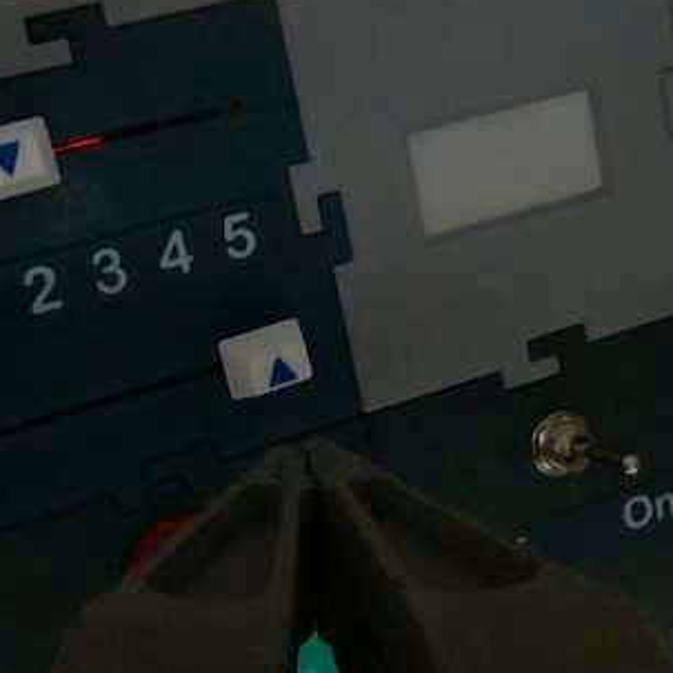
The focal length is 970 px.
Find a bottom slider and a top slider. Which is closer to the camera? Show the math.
Bottom slider: at (265, 367), depth ≈ 20.8 cm
Top slider: at (3, 161), depth ≈ 18.6 cm
Comparison: 18.6 < 20.8
Closer: top slider
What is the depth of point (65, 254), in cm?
20.7
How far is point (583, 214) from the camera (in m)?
0.24
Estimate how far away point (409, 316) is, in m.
0.23
